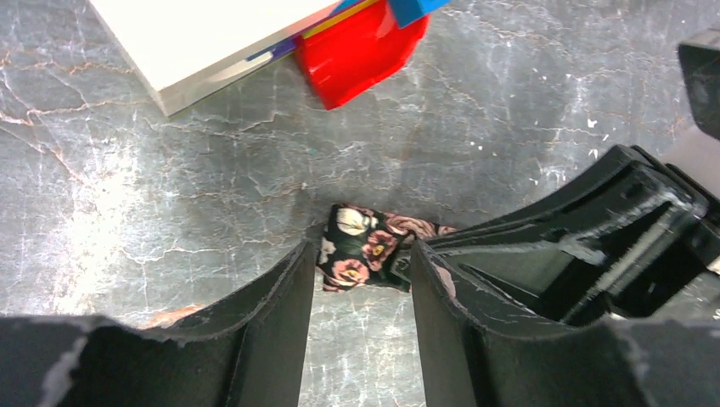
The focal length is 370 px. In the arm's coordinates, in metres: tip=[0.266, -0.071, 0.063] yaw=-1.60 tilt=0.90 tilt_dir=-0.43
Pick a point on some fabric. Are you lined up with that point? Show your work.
Fabric: pixel (366, 235)
Going straight down, the gripper lands at: (335, 239)
Offset right in the picture ~ 0.015 m
Offset up in the picture ~ 0.001 m
Picture right, in the arm's axes = (cos(yaw), sin(yaw)) = (cos(-1.60), sin(-1.60)) = (-0.029, -1.000)
Picture up, in the arm's axes = (-sin(yaw), cos(yaw)) = (1.000, -0.029)
Move = offset right * picture right + offset up * picture up = 0.015 * (-0.029, -1.000) + 0.001 * (1.000, -0.029) = (0.001, -0.015) m
New position = tip + move = (0.266, -0.071) + (0.001, -0.015) = (0.267, -0.086) m
Distance to move = sqrt(0.001**2 + (-0.015)**2) = 0.015 m
Lined up (within 0.02 m)? 0.015 < 0.02, so yes
